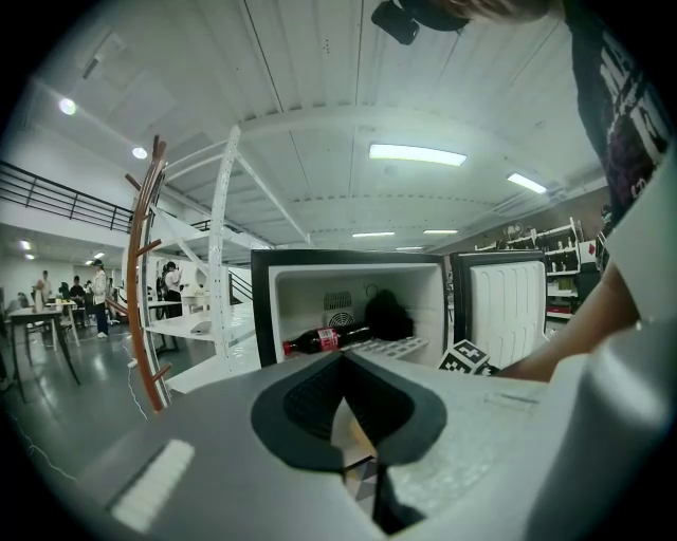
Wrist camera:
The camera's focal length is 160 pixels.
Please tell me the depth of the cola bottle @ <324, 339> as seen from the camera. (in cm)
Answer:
34.6 cm.
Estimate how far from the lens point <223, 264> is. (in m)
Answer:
1.316 m.
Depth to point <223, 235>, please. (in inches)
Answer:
22.4 in.
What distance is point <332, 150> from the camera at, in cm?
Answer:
181.3 cm.
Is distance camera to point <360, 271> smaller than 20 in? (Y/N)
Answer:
Y.
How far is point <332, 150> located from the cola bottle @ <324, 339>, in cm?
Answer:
229.6 cm.
